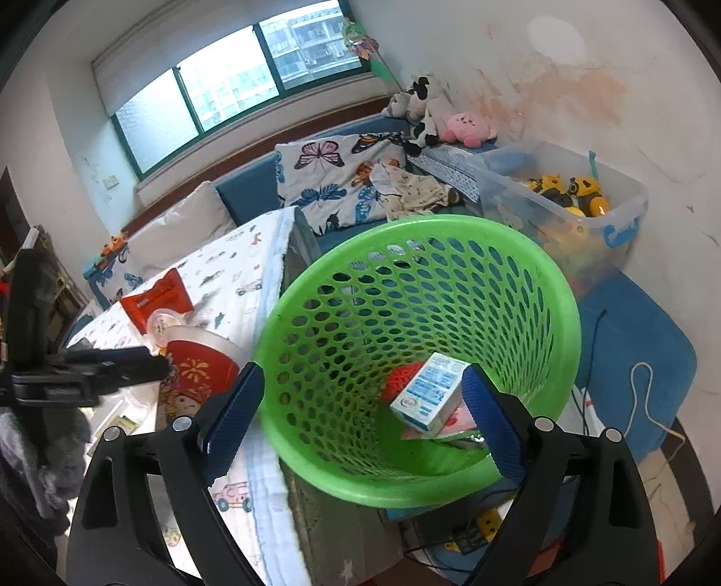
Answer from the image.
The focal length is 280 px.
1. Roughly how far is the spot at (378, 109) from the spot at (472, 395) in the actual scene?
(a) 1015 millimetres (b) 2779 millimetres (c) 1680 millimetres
c
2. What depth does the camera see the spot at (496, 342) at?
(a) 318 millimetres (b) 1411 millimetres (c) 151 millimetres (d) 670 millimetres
a
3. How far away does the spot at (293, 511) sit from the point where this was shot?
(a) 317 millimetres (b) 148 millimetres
b
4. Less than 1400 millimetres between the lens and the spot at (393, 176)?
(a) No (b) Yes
b
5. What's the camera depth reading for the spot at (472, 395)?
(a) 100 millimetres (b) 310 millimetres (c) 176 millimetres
a
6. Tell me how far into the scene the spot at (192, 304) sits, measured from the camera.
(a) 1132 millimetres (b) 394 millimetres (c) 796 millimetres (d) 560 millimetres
b
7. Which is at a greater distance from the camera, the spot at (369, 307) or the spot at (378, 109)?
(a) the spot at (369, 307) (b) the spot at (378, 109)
b
